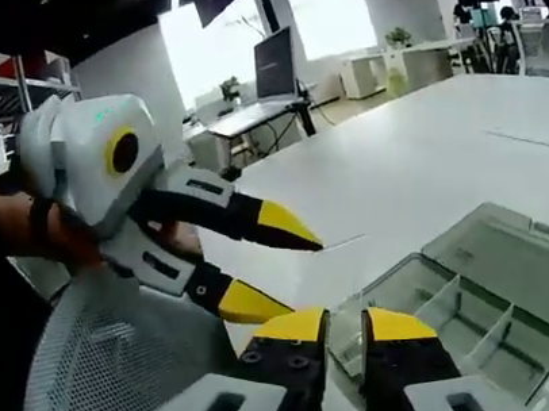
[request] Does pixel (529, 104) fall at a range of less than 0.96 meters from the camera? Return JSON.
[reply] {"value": true}
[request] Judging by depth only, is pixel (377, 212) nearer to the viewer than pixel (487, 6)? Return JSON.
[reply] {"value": true}
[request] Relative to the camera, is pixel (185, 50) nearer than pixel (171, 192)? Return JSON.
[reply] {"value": false}
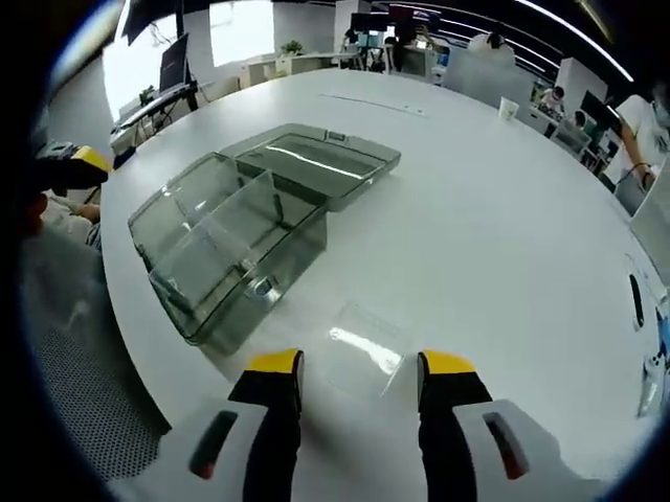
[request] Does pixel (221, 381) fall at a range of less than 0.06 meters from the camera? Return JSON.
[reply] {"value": false}
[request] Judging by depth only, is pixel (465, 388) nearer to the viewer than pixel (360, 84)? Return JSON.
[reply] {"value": true}
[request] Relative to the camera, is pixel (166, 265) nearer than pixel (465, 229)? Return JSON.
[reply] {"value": true}
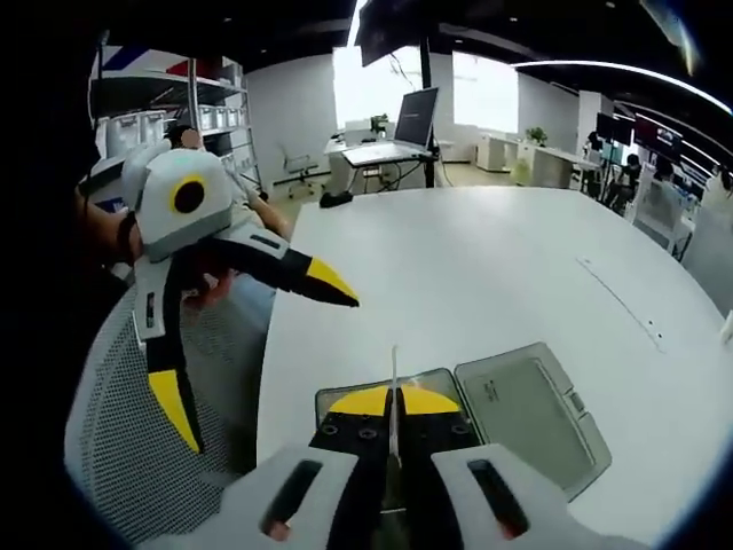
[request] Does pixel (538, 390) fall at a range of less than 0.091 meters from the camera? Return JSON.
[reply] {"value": false}
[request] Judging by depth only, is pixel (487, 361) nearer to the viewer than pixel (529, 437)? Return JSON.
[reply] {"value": false}
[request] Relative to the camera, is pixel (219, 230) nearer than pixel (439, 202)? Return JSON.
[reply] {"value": true}
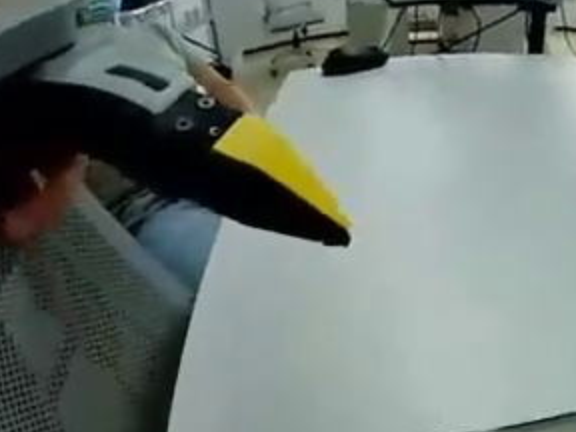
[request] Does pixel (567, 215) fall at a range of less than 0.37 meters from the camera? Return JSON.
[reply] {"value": true}
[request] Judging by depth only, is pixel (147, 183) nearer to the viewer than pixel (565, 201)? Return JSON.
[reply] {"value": true}
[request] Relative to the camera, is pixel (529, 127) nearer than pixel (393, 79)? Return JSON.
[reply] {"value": true}
